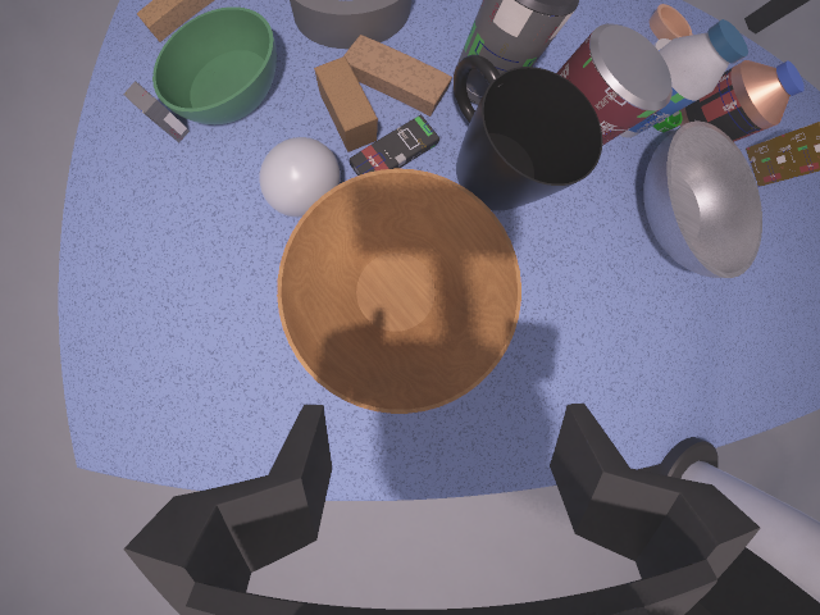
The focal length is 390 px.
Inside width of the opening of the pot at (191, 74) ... 9.4 centimeters
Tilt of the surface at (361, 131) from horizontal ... 89°
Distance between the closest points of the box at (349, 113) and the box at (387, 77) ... 0.6 centimeters
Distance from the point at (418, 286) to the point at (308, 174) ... 11.4 centimeters
